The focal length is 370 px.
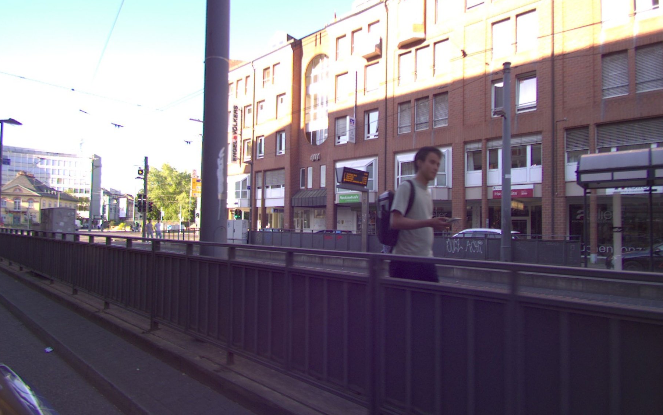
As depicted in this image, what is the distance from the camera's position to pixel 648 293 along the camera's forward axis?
787 cm

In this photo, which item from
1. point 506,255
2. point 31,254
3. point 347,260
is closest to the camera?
point 31,254

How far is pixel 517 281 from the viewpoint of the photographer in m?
9.46

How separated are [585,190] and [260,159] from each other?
82.3 feet

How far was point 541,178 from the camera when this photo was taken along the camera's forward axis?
1959 centimetres

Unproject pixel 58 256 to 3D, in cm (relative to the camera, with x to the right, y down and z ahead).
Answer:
(-481, 84, 630)

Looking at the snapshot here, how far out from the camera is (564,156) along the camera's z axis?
18687mm

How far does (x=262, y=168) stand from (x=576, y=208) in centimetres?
2409

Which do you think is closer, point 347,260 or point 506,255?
point 506,255

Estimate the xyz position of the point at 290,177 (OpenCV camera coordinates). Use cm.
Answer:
(-355, -246, 3144)

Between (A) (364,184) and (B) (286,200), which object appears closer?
(A) (364,184)

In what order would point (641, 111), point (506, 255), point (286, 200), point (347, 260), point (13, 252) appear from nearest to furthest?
point (13, 252) < point (506, 255) < point (347, 260) < point (641, 111) < point (286, 200)

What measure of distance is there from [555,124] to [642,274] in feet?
37.7

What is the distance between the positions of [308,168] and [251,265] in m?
19.1

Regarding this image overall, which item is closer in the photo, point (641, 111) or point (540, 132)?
point (641, 111)

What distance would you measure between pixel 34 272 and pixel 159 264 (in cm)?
598

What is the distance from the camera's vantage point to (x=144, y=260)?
14722mm

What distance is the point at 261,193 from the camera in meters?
34.3

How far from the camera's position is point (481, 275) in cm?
1000

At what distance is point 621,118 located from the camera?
17.3 m

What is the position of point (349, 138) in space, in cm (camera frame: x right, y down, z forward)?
(126, -477, 2643)

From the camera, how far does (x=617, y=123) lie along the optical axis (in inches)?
694

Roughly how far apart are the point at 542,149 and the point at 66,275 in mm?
25608
